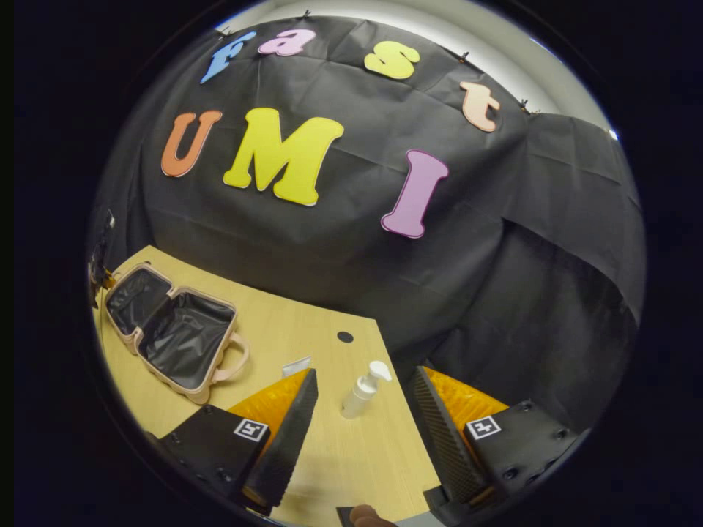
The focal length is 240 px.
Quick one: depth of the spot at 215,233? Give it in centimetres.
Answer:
About 72.8 cm from the camera.
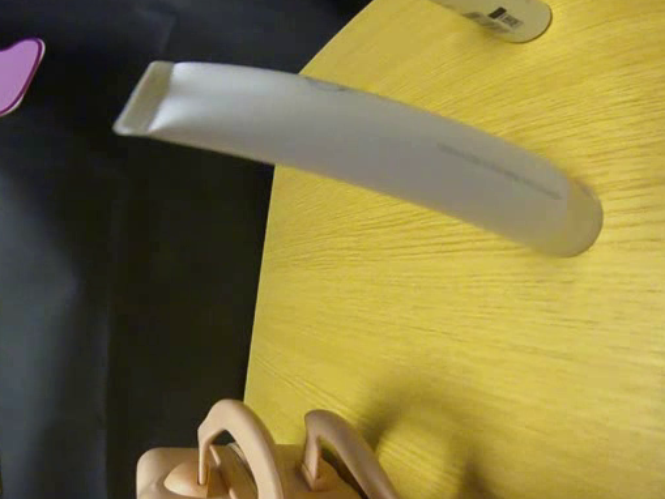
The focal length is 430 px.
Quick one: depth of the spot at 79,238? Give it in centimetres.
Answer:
About 37.9 cm from the camera.
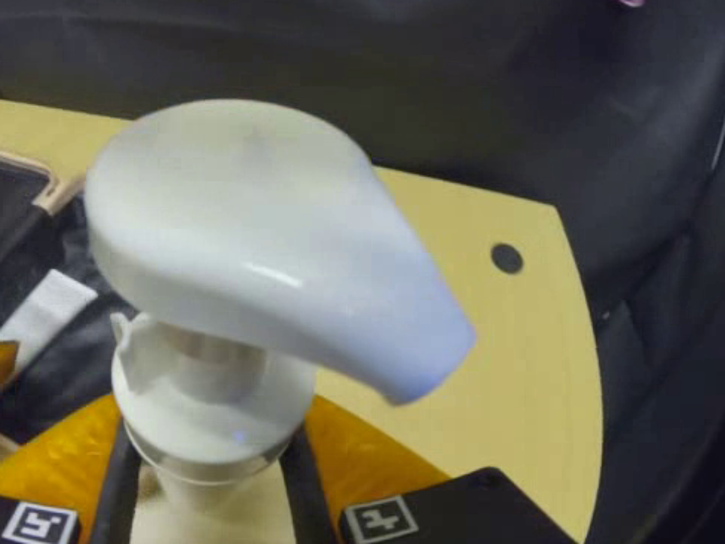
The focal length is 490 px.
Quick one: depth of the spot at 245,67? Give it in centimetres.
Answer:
About 59.9 cm from the camera.
